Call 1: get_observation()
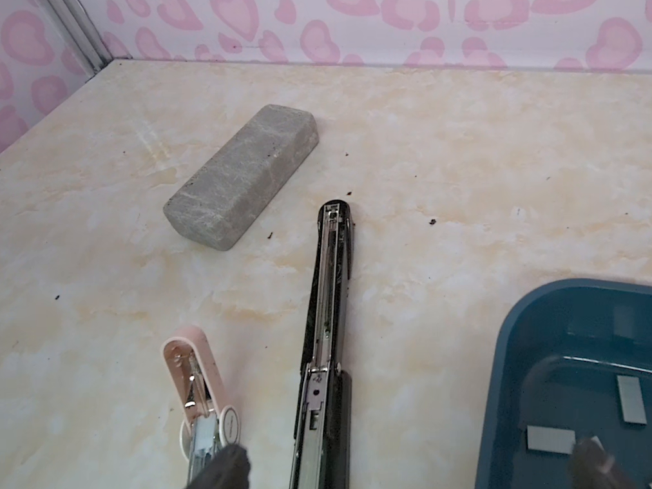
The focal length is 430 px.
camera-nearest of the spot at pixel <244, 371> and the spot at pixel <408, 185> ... The spot at pixel <244, 371>
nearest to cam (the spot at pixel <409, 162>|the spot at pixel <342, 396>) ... The spot at pixel <342, 396>
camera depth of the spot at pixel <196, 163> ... 20.2 in
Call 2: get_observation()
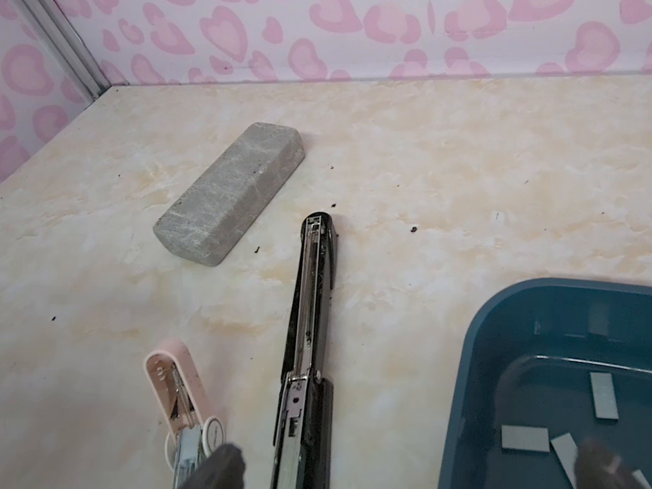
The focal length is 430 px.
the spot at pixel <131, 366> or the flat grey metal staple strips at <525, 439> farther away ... The spot at pixel <131, 366>
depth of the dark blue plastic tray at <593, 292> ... 8.9 in
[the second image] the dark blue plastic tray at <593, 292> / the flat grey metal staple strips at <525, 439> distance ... 3.5 in
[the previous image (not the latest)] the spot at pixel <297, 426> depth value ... 10.8 in
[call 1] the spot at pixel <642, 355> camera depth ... 9.4 in
